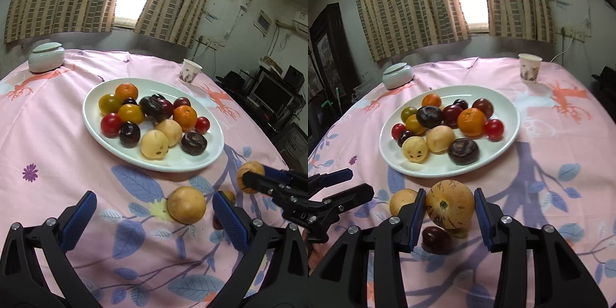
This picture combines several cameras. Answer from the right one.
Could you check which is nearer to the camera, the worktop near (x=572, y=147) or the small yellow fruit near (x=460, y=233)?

The small yellow fruit

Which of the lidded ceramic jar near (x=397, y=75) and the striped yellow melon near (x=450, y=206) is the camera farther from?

The lidded ceramic jar

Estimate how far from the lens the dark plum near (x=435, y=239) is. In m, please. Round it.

About 0.13 metres

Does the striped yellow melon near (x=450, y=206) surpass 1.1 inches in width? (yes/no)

Yes

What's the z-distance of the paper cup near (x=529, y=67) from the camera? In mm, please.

About 320 millimetres

